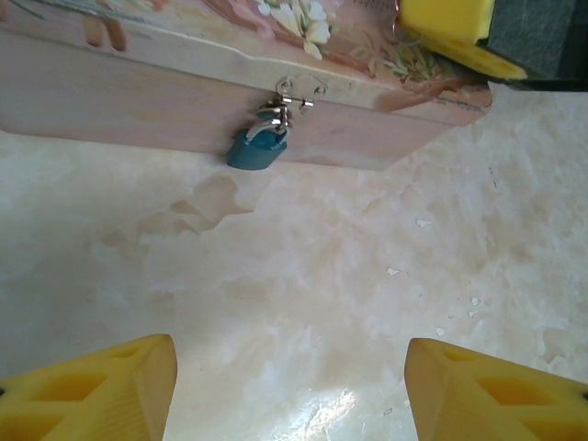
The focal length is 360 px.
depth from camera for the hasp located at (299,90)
About 147 mm.
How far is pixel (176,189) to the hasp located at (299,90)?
About 85 mm.
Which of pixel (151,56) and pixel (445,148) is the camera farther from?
Pixel (445,148).
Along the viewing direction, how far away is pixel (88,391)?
About 73 mm.
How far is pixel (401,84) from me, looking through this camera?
About 165 mm.
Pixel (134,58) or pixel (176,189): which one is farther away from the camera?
Pixel (176,189).
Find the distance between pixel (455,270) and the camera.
About 273 mm.
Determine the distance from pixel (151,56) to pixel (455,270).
About 249 mm.
